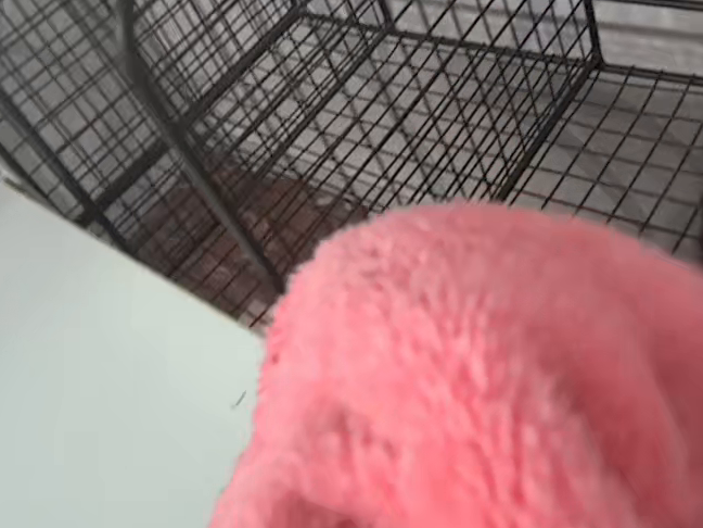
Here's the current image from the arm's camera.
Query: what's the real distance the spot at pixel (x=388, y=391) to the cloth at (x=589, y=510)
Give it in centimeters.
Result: I'd say 1.8 cm.
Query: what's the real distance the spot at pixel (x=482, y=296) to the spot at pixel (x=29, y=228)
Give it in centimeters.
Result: I'd say 25.3 cm.
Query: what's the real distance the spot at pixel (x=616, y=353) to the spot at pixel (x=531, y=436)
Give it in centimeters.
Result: I'd say 1.1 cm.
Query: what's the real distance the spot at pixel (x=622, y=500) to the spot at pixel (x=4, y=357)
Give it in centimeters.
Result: I'd say 22.8 cm.
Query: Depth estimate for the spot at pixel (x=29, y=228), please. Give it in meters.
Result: 0.282 m from the camera.
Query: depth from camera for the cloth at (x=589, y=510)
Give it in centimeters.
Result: Its depth is about 5.7 cm.
